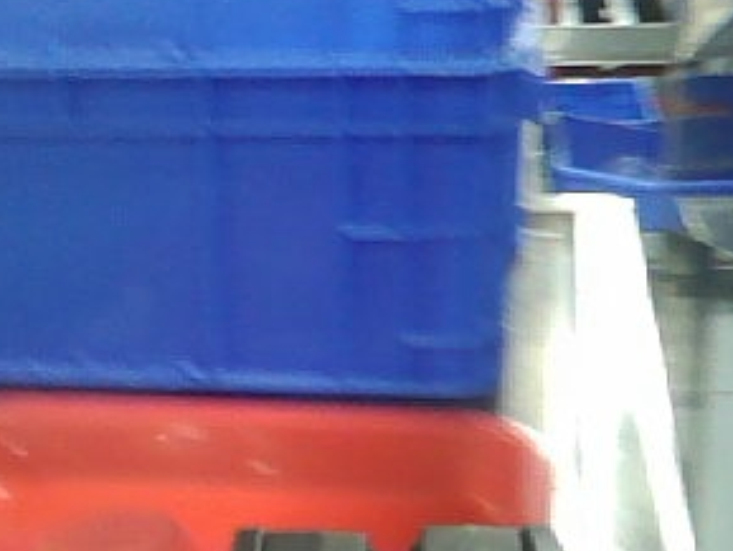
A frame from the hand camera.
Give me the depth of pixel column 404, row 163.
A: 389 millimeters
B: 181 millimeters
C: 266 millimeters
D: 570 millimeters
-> D
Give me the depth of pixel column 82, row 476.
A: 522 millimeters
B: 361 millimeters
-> A
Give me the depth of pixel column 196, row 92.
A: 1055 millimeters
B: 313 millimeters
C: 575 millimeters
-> C
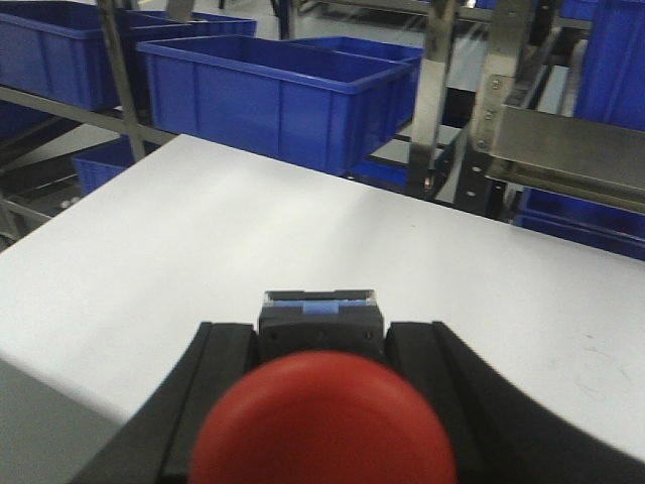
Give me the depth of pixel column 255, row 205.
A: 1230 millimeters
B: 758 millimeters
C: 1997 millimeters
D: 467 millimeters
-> B
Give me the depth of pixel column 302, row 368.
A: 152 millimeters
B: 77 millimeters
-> B
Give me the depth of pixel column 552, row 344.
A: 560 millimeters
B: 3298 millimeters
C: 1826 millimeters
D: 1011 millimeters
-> A
